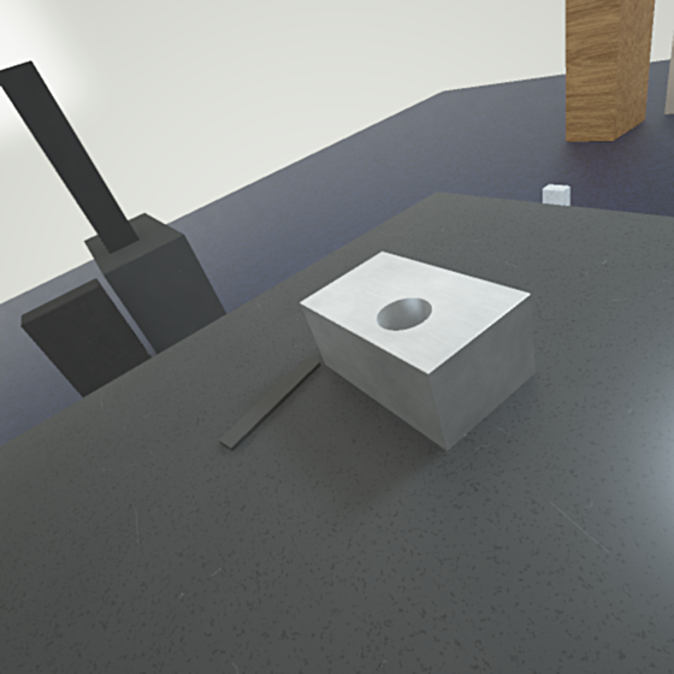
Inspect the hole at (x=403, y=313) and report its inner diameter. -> 1.6 in
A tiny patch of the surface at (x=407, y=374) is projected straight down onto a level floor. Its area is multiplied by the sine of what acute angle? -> 0°
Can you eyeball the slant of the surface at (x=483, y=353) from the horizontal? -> 90°
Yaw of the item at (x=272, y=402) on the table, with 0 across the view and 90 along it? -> 50°
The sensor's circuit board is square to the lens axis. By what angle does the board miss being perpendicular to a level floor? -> 33°
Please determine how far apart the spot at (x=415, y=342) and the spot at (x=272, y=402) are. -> 6.1 in
